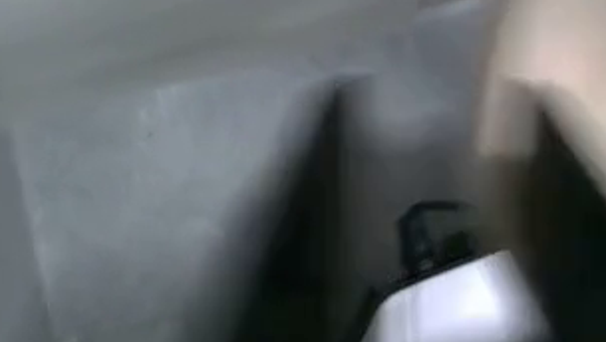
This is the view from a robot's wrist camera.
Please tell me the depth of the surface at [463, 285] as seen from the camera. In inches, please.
19.3 in
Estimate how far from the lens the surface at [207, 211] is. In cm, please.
72.9 cm
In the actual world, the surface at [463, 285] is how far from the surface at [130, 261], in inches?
15.4 in
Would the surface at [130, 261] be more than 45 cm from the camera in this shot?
yes
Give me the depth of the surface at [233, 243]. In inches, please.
29.0 in
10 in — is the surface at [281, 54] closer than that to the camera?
no
